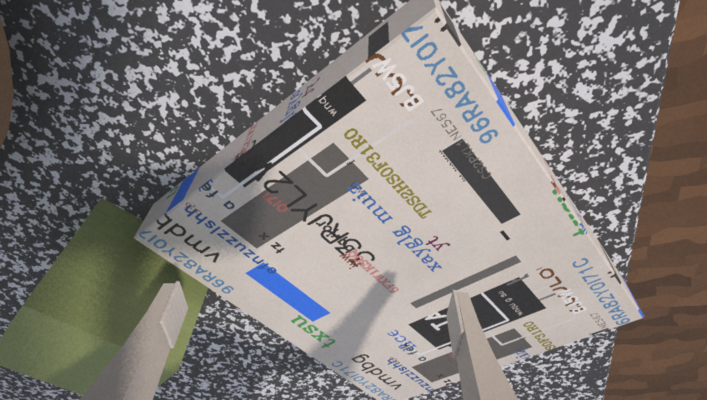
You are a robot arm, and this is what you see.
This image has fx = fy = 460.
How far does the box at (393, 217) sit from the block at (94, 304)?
116 millimetres

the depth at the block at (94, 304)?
169 millimetres

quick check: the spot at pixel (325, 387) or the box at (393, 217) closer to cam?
the box at (393, 217)

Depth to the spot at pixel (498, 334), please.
211 millimetres

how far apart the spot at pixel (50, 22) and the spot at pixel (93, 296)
97 millimetres

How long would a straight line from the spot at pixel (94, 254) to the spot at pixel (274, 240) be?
72 millimetres

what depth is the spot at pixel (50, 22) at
149 millimetres

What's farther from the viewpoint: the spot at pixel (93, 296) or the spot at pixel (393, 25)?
the spot at pixel (93, 296)

